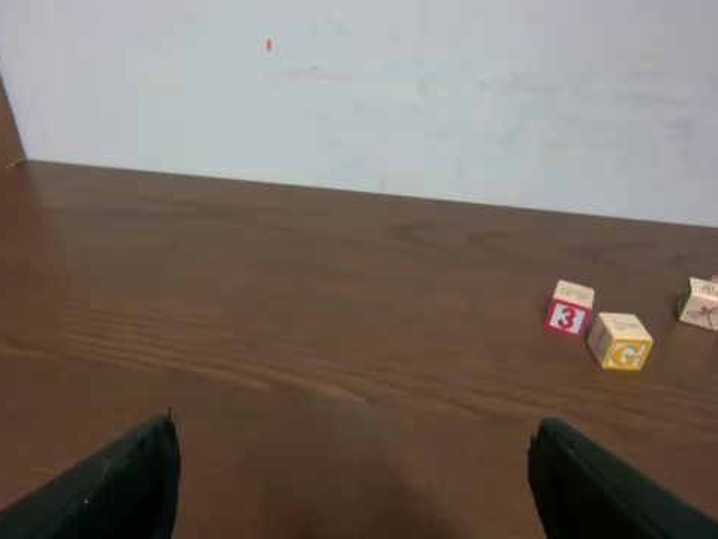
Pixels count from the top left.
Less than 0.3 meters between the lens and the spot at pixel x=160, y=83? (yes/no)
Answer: no
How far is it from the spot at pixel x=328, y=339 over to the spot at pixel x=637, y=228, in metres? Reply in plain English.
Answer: The straight-line distance between the spot at pixel x=328, y=339 and the spot at pixel x=637, y=228 is 0.410 meters.
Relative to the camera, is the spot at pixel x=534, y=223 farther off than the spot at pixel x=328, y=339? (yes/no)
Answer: yes
